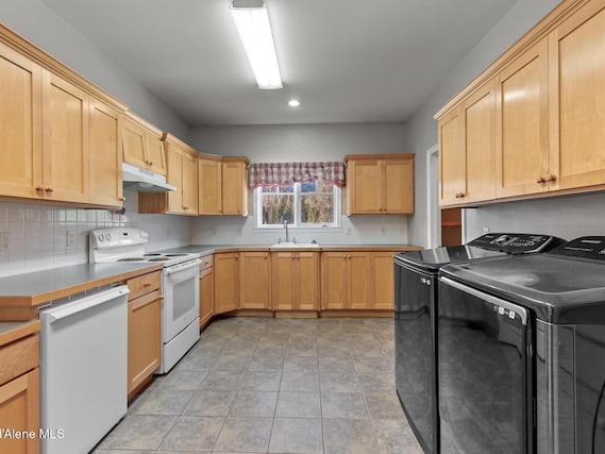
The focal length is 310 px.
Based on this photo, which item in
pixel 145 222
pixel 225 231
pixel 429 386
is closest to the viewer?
pixel 429 386

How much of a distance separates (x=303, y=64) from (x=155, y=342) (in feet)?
8.92

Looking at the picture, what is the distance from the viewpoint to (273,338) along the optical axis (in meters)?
3.34

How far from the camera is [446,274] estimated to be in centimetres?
144

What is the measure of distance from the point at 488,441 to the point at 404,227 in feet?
12.1

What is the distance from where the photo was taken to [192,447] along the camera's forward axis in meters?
1.70

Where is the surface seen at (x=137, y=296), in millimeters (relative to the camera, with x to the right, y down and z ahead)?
(-1154, 483, 2150)

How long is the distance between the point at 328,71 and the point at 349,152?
1716 mm

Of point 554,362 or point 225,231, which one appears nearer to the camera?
point 554,362

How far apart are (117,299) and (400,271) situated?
1.75 metres

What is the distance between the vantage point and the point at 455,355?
52.8 inches

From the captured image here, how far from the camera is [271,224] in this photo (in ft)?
15.5

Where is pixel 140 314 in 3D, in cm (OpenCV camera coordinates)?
(-116, 62, 220)

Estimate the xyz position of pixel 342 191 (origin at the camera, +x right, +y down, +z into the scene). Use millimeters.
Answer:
(602, -527, 4691)

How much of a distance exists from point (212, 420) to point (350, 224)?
3245 millimetres

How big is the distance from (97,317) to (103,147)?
1.24 metres

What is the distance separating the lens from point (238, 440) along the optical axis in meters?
1.76

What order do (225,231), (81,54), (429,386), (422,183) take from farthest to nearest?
1. (225,231)
2. (422,183)
3. (81,54)
4. (429,386)

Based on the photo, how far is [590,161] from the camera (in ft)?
3.85

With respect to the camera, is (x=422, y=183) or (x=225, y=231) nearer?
(x=422, y=183)

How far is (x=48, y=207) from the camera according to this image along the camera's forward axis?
2099mm

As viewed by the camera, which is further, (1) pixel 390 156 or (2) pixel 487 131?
(1) pixel 390 156

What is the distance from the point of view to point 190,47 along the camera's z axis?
2.59m
